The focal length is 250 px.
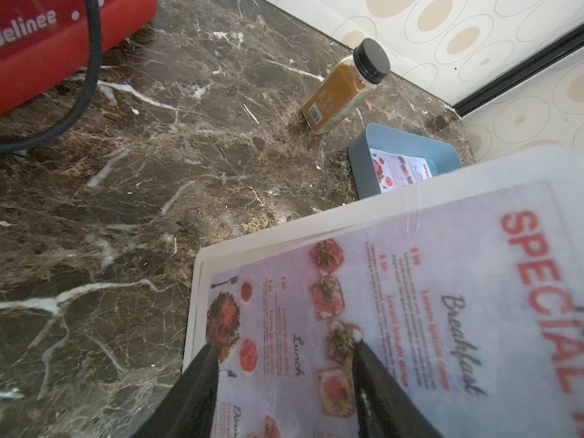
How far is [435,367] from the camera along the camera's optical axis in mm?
78

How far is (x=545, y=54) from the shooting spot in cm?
57.8

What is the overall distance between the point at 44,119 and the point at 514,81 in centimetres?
89.3

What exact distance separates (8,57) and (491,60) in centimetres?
82.3

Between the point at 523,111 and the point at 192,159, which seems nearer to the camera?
the point at 192,159

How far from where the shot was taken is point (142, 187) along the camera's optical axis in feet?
0.66

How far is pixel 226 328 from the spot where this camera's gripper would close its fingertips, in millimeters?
64

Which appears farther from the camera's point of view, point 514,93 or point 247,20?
point 514,93

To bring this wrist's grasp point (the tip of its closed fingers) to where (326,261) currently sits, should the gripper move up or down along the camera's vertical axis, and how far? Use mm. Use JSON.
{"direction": "up", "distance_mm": 32}

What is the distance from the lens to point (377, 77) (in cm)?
26.3

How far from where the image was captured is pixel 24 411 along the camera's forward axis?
0.441 feet

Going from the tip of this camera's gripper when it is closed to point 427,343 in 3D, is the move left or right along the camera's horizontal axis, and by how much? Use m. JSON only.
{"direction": "right", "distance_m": 0.047}

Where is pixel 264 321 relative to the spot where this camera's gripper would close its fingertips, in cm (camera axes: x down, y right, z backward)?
(0.0, -1.2, -3.2)

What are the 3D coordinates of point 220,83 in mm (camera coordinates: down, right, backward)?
(-143, -81, -273)

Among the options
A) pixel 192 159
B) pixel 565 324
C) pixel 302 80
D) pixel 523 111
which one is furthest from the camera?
pixel 523 111

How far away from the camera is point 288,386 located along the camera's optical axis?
4.33 inches

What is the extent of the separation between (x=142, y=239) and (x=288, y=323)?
142 millimetres

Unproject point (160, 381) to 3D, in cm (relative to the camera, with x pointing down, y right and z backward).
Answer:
(10.9, -9.4, -17.2)

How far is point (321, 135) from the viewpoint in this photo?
34.3 cm

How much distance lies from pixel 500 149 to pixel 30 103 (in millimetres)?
885

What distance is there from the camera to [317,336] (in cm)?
10.5

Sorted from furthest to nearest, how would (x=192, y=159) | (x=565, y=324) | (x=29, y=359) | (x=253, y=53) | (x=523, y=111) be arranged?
(x=523, y=111), (x=253, y=53), (x=192, y=159), (x=29, y=359), (x=565, y=324)

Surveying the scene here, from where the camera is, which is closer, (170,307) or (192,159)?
(170,307)

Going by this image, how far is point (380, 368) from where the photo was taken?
0.08 meters

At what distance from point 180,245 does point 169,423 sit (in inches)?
6.32

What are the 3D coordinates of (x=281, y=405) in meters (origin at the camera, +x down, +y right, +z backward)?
(0.079, -0.005, -0.111)

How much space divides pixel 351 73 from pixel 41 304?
318 mm
